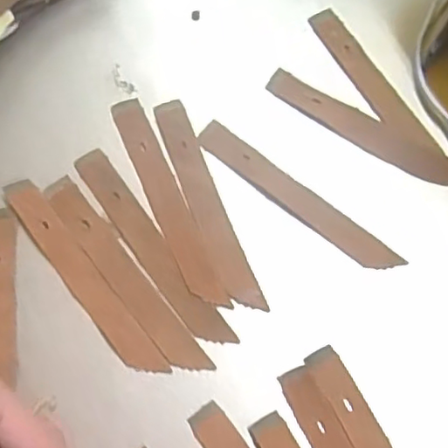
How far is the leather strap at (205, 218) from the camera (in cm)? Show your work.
Edges: (164, 104), (249, 307)
Physical size ≈ 11.6 cm
Apparent size = sqrt((249 - 164)^2 + (307 - 104)^2) = 220 px
Focal length ≈ 600 px
Depth = focal length * physical size / apparent size = 600 * 11.6 / 220 = 31.6 cm
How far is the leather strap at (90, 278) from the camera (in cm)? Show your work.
Edges: (12, 184), (151, 372)
Physical size ≈ 11.8 cm
Apparent size = sqrt((151 - 12)^2 + (372 - 184)^2) = 234 px
Depth = focal length * physical size / apparent size = 600 * 11.8 / 234 = 30.3 cm
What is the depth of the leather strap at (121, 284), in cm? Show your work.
Edges: (55, 183), (198, 370)
Physical size ≈ 11.8 cm
Apparent size = sqrt((198 - 55)^2 + (370 - 183)^2) = 235 px
Depth = focal length * physical size / apparent size = 600 * 11.8 / 235 = 30.1 cm
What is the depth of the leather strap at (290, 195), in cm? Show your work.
Edges: (202, 130), (390, 268)
Physical size ≈ 12.3 cm
Apparent size = sqrt((390 - 202)^2 + (268 - 130)^2) = 233 px
Depth = focal length * physical size / apparent size = 600 * 12.3 / 233 = 31.7 cm
